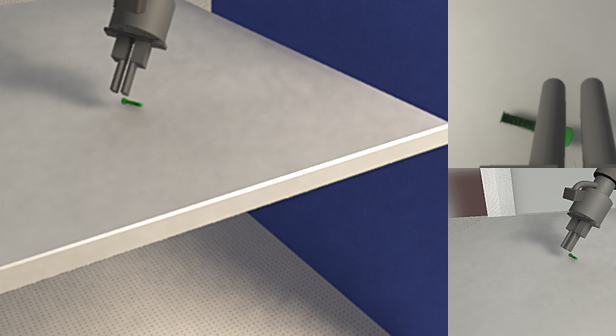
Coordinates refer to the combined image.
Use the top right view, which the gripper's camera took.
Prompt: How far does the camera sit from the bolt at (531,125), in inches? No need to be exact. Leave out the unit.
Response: 5

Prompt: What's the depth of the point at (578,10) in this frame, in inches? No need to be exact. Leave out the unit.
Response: 6

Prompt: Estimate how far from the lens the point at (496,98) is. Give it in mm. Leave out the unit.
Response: 136

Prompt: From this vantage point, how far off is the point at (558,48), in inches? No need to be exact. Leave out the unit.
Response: 5

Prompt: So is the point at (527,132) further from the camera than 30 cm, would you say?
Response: No.

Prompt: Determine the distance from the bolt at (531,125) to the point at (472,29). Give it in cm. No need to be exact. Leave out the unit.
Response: 6

